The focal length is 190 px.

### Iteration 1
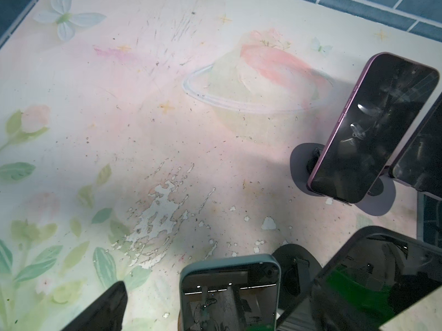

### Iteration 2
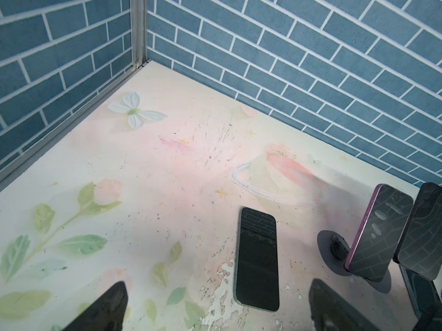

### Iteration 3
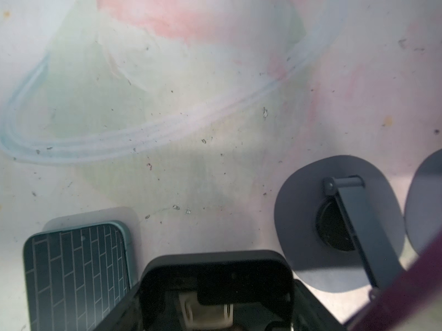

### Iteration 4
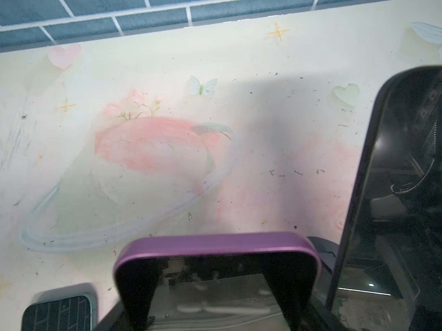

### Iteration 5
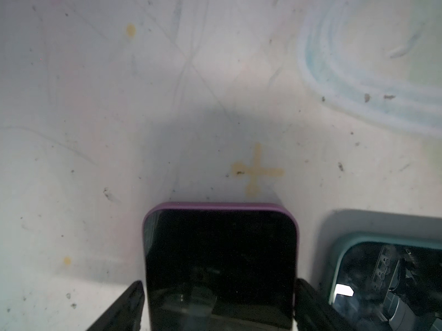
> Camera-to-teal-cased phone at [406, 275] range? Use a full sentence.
The picture puts the teal-cased phone at [406, 275] at a depth of 83 mm.
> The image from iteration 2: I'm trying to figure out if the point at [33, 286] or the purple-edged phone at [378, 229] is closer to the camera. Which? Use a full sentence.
In the depth comparison of the point at [33, 286] and the purple-edged phone at [378, 229], the closer one is the point at [33, 286].
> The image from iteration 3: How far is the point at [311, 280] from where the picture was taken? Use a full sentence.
The point at [311, 280] lies at roughly 120 mm from the camera.
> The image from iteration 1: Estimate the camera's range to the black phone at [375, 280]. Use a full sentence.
The black phone at [375, 280] has a depth from the camera of 134 mm.
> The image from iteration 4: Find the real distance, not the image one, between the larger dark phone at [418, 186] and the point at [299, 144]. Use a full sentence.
The 3D distance between the larger dark phone at [418, 186] and the point at [299, 144] comes to 159 mm.
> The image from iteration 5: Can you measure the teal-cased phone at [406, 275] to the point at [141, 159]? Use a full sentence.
The real-world distance between the teal-cased phone at [406, 275] and the point at [141, 159] is approximately 135 mm.
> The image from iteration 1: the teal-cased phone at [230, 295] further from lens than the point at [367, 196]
no
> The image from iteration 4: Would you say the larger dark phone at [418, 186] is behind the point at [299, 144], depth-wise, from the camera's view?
no
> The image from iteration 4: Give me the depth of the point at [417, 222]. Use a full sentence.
The picture puts the point at [417, 222] at a depth of 83 mm.
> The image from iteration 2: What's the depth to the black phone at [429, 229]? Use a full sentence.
The black phone at [429, 229] lies at roughly 316 mm from the camera.
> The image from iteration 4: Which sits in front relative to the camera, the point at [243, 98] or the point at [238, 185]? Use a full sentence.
From the camera's viewpoint, the closer of the point at [243, 98] and the point at [238, 185] is the point at [238, 185].
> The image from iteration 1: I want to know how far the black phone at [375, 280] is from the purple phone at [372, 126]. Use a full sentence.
The 3D distance between the black phone at [375, 280] and the purple phone at [372, 126] comes to 150 mm.
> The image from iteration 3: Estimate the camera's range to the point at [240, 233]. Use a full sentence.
The depth of the point at [240, 233] is 126 mm.
